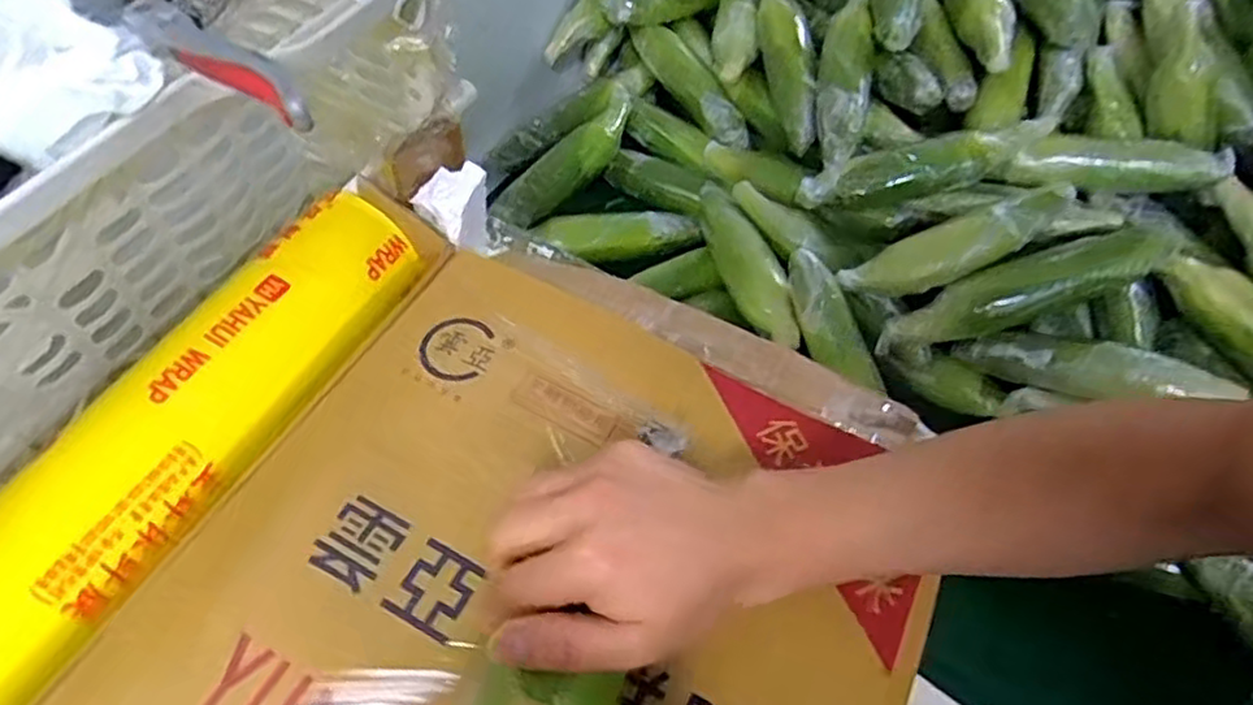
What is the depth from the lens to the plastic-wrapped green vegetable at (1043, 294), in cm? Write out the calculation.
Opposite edges: (877, 341), (1176, 242)
Actual span parallel to the image plane ~ 29.4 cm
Apparent span = sqrt((1176 - 877)**2 + (341 - 242)**2) = 315 px
Focal length ~ 770 px
Distance = focal length * actual span / apparent span = 770 * 29.4 / 315 = 71.9 cm
